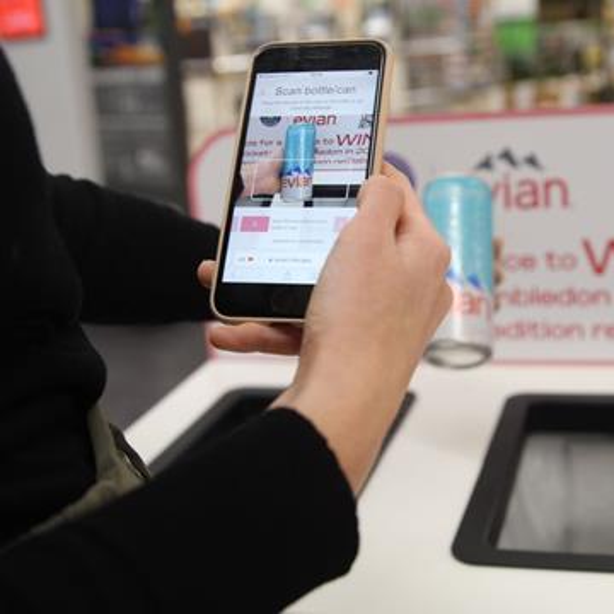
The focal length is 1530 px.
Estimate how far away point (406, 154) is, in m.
1.26
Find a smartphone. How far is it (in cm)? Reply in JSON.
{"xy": [299, 173], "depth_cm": 83.9}
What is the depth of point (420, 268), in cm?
73.8
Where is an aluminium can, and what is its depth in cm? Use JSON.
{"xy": [464, 268], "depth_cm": 109.2}
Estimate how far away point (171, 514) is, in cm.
67.1
